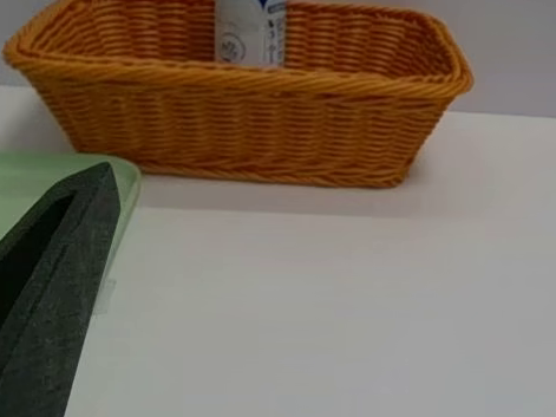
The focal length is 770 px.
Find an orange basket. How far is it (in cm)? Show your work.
Pixel: (320, 122)
Opposite edges: (21, 72), (448, 103)
Apparent size = sqrt((448 - 21)^2 + (103 - 72)^2) = 428 px
True size ≈ 25.6 cm
Depth = focal length * true size / apparent size = 770 * 25.6 / 428 = 46.1 cm
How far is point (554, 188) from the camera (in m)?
0.550
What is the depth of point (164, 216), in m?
0.470
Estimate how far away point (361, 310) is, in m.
0.400
